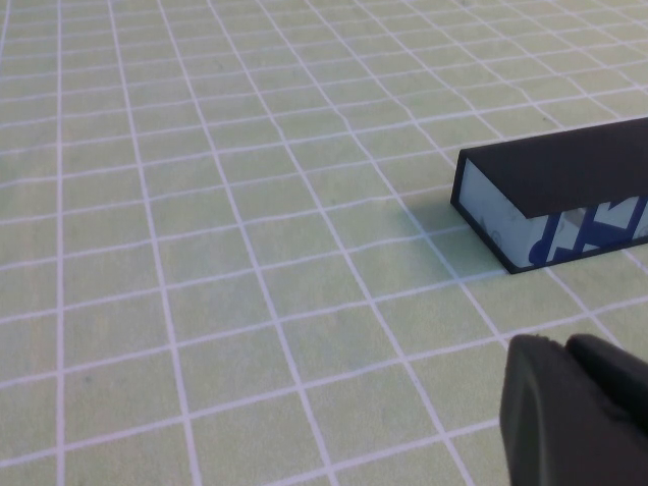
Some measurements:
> How far away does the spot at pixel (217, 46) sit from the point where this was shot? [centimetres] A rough figure will do.
54 cm
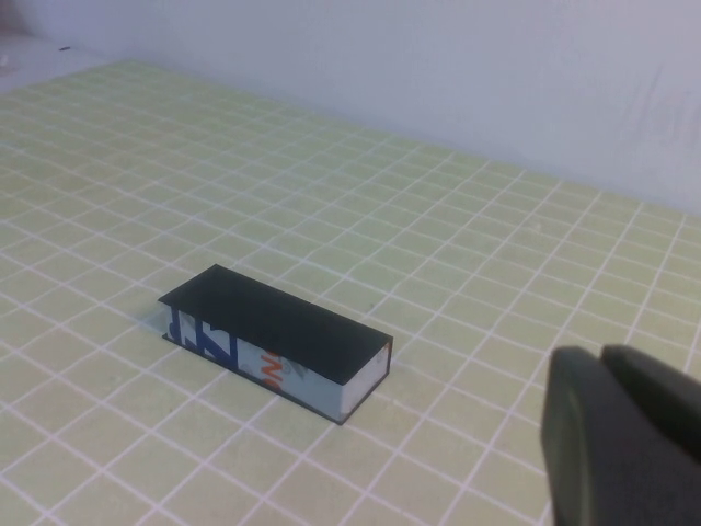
> How far away does the spot at pixel (409, 169) sit from the point where this was shot? [centimetres] A rough figure will do.
86 cm
